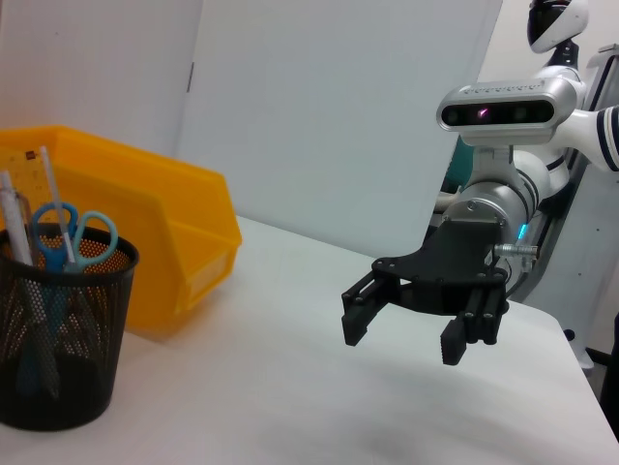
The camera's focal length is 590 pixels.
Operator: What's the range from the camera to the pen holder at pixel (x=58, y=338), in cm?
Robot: 34.4 cm
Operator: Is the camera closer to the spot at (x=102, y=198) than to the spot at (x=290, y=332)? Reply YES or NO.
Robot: YES
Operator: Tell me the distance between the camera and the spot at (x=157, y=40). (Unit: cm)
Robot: 75.9 cm
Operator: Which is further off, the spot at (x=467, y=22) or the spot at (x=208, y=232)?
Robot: The spot at (x=467, y=22)
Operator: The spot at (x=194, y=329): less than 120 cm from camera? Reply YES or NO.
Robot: YES
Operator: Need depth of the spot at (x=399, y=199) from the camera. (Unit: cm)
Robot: 85.6 cm
